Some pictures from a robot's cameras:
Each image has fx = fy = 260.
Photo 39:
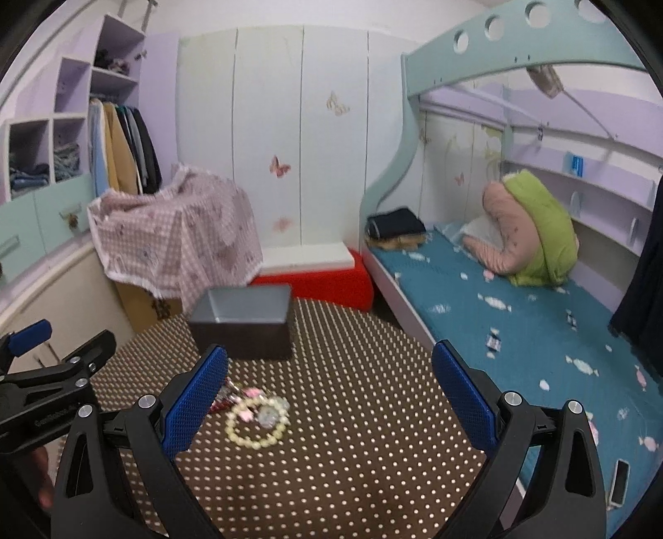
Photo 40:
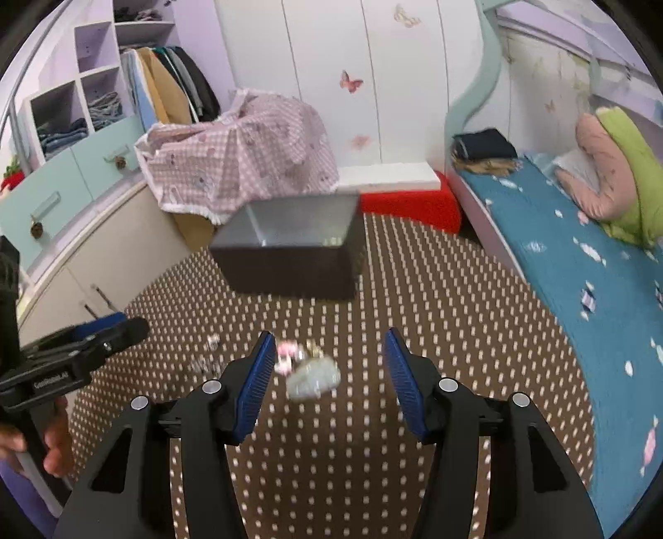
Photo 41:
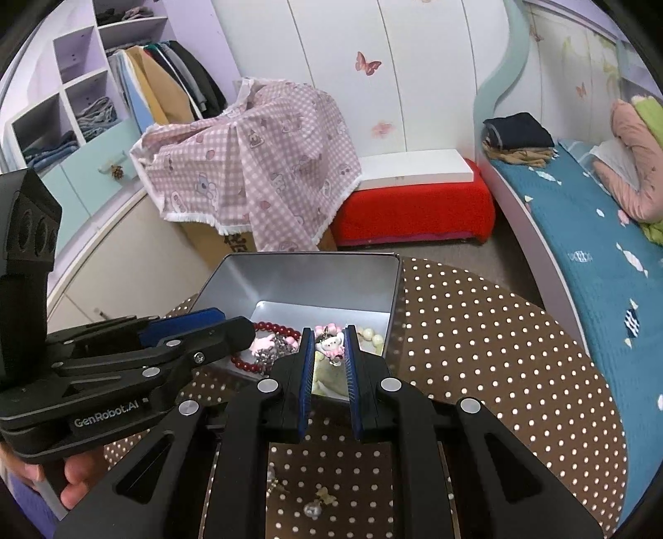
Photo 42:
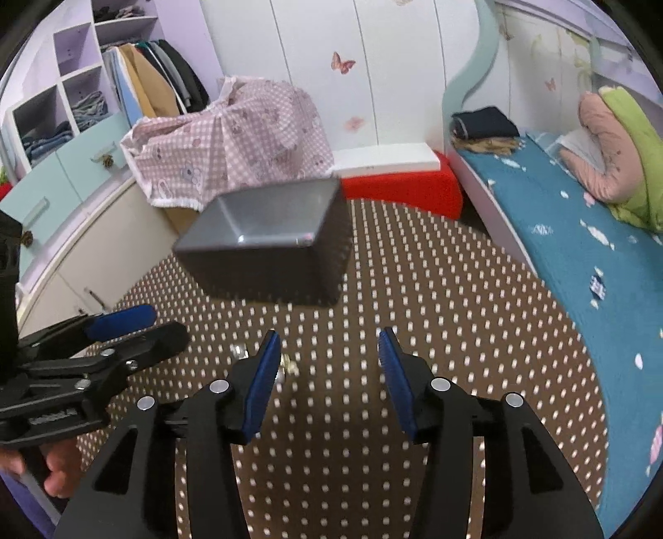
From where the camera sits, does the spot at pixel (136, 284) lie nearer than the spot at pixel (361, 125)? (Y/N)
Y

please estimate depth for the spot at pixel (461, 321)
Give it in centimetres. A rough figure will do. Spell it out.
seventeen centimetres

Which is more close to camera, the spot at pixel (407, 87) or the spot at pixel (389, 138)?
the spot at pixel (407, 87)

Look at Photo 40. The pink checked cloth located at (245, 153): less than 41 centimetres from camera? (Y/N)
N

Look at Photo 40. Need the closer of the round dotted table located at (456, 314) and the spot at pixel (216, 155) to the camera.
the round dotted table located at (456, 314)

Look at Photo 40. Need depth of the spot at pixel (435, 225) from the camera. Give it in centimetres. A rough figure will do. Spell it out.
one hundred nineteen centimetres

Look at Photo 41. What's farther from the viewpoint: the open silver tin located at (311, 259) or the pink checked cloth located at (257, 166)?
the pink checked cloth

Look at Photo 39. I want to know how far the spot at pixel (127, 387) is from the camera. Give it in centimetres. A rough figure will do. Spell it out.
twenty-six centimetres

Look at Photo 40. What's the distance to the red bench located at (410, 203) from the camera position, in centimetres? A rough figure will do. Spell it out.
one hundred thirteen centimetres

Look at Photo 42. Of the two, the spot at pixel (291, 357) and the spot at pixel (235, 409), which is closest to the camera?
the spot at pixel (235, 409)

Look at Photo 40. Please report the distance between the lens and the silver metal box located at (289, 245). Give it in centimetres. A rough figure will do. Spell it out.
twenty-one centimetres

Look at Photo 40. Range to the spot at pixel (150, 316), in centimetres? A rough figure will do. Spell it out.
twenty-eight centimetres

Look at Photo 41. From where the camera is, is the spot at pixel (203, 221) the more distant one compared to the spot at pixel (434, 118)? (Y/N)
N

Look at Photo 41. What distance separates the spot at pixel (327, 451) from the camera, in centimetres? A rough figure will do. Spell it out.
fourteen centimetres

